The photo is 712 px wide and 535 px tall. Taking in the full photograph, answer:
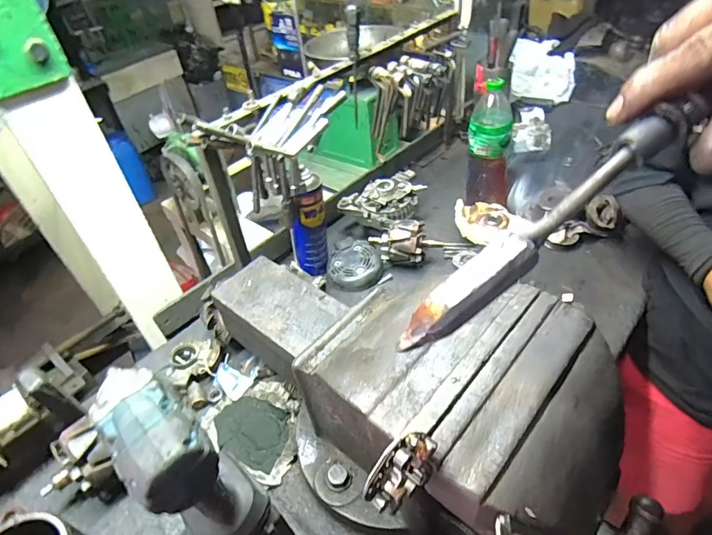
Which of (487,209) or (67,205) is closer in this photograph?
(67,205)

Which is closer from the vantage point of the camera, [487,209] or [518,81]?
[487,209]

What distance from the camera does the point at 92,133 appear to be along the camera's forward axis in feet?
2.249

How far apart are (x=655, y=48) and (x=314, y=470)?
0.535 meters

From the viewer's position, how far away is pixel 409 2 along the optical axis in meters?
1.203

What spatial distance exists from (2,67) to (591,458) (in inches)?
30.59

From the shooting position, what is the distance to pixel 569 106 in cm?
125.2

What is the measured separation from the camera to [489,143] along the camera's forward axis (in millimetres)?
826

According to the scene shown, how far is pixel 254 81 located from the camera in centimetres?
179.7

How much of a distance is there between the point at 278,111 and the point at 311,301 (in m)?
0.291

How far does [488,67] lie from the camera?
1077 mm

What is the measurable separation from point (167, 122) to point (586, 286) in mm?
2409

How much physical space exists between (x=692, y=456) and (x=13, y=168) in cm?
133.3

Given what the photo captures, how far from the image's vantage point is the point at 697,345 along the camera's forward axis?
2.203 feet

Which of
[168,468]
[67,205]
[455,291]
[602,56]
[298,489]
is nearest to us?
[455,291]

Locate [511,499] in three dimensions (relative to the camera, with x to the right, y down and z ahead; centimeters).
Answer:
(10.5, 15.6, 29.9)

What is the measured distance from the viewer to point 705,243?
0.604 metres

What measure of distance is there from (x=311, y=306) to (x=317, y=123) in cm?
26.0

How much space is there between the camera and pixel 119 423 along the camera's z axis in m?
0.334

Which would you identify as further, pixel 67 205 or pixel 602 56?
pixel 602 56

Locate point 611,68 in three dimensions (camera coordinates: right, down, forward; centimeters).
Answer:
(68.9, -53.6, 119.8)

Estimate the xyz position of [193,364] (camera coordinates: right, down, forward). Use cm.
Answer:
(-25.6, 15.3, 69.9)

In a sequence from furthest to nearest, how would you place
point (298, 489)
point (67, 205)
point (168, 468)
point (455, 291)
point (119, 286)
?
point (119, 286) > point (67, 205) > point (298, 489) > point (168, 468) > point (455, 291)
